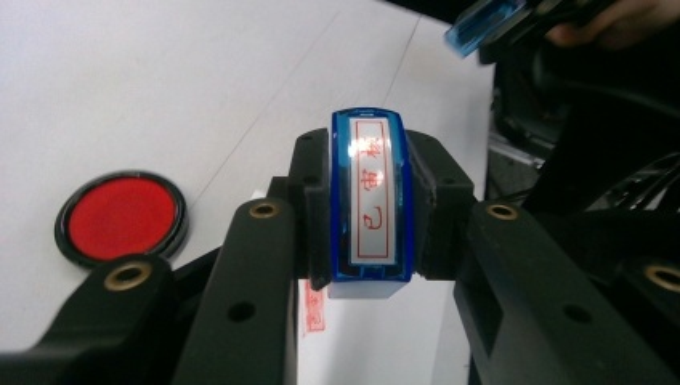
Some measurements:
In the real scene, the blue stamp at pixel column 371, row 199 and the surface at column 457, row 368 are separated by 0.166 metres, point to point.
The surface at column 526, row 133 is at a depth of 0.746 metres.
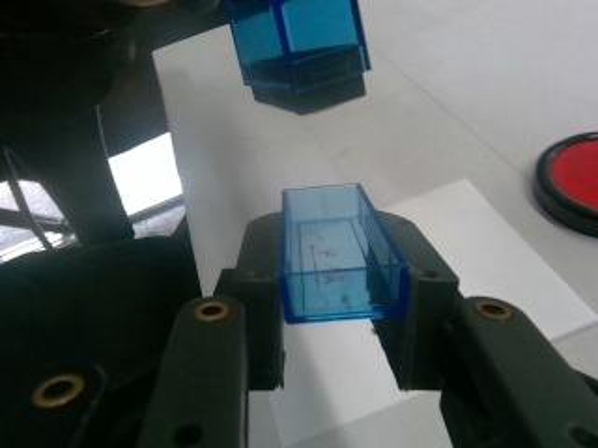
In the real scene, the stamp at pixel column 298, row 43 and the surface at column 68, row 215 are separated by 0.424 metres, point to point.
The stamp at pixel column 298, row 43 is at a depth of 0.093 metres.
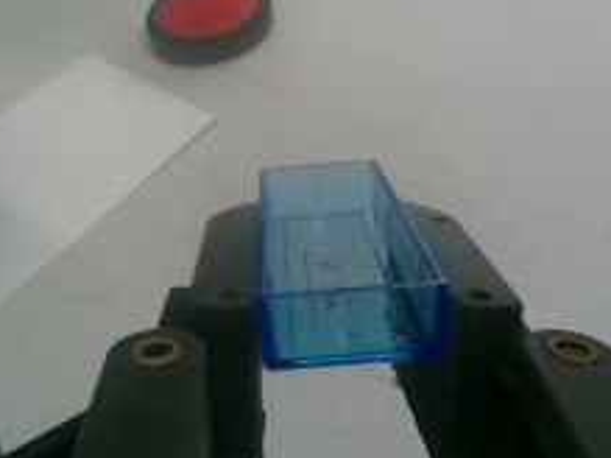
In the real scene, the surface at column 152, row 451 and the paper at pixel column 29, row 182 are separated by 0.248 metres, point to point.
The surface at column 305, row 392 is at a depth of 0.200 metres.
